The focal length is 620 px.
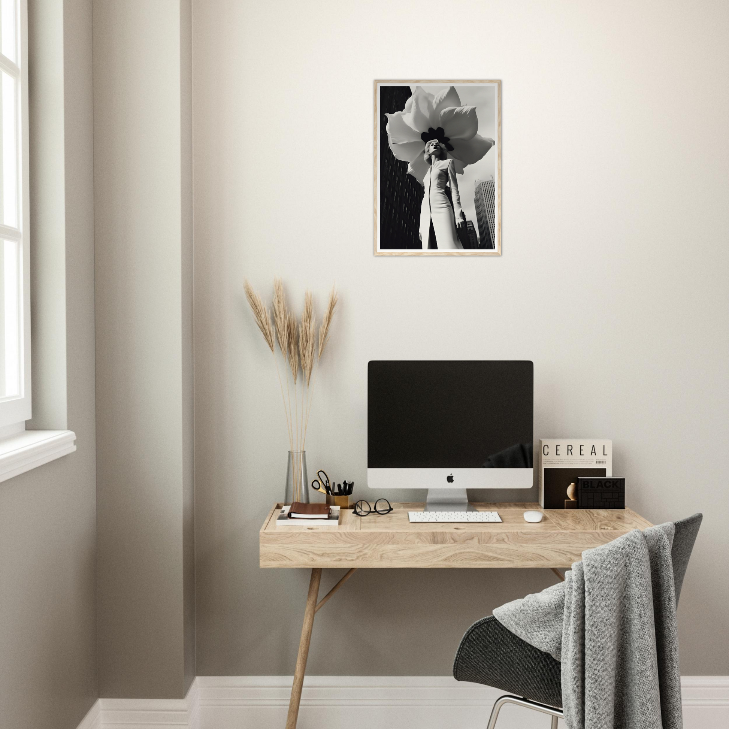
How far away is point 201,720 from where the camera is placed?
2.24 metres

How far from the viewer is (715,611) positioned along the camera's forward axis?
2242 millimetres

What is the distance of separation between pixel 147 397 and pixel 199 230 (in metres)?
0.62

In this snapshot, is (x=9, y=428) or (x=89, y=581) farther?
(x=89, y=581)

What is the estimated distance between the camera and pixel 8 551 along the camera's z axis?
60.6 inches

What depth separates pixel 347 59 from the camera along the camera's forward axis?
2.20 m

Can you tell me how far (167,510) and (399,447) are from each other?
0.80 metres

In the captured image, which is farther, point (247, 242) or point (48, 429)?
point (247, 242)

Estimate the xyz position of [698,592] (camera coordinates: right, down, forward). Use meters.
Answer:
(1.20, 0.82, 2.24)

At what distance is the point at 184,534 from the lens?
6.82 feet

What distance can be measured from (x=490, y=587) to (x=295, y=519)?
0.80 metres

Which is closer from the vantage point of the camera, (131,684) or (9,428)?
(9,428)

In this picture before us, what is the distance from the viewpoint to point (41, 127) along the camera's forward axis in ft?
5.96

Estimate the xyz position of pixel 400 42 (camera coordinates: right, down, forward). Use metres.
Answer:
(0.13, -1.14, 2.20)

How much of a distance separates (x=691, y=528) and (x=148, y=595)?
166 cm

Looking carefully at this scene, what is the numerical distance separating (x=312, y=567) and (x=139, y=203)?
1289mm

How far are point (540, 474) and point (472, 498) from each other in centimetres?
26

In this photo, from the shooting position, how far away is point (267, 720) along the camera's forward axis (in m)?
2.23

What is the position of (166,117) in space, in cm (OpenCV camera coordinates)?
(-65, -81, 205)

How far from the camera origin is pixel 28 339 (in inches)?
69.6

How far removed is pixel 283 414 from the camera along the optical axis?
7.34ft
